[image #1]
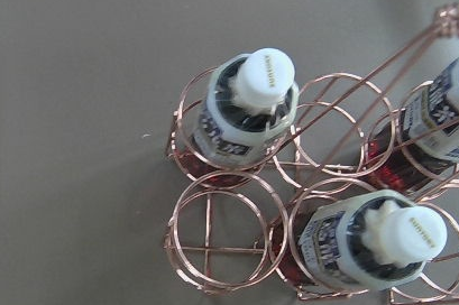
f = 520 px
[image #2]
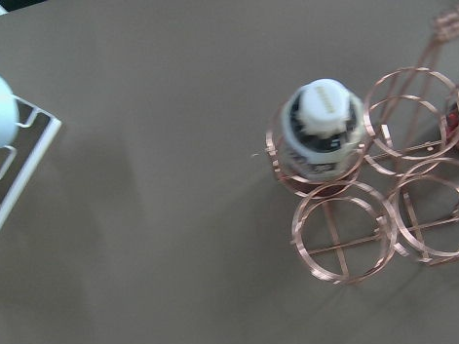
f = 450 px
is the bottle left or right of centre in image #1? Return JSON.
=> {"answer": "right"}
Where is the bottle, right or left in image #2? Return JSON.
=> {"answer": "right"}
